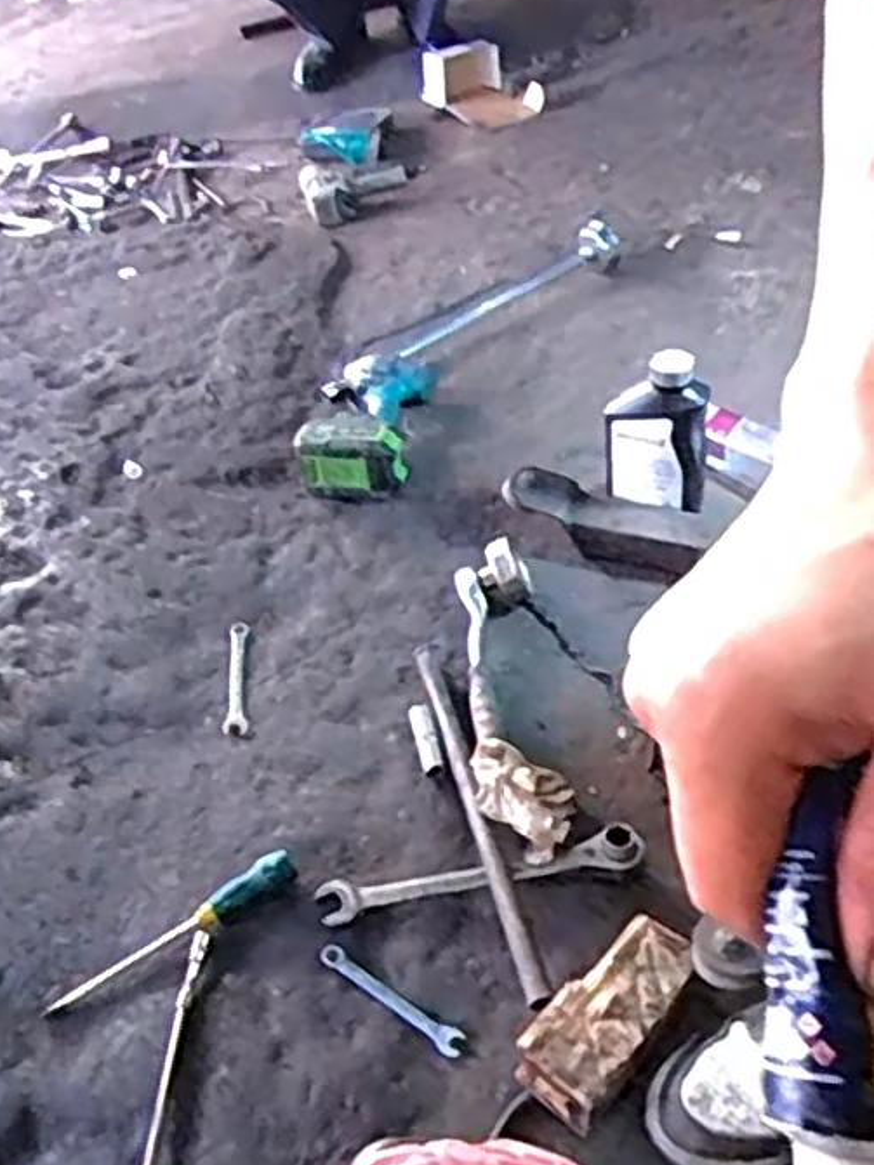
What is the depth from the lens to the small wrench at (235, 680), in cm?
116.4
